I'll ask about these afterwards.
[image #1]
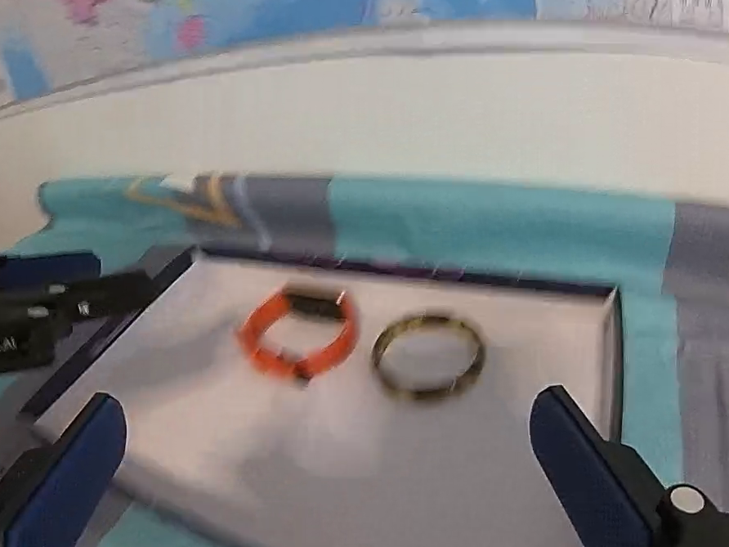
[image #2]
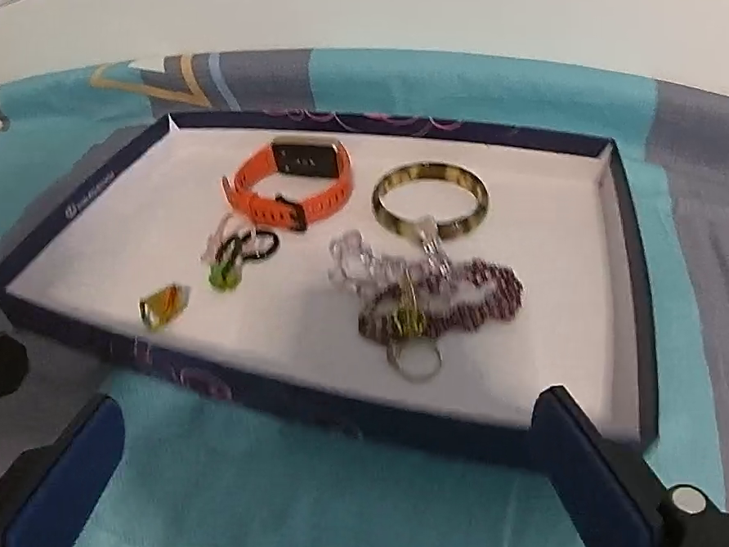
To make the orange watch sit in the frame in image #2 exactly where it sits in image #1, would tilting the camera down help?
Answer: no
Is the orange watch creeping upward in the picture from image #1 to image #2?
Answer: yes
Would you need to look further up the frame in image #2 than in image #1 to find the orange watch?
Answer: yes
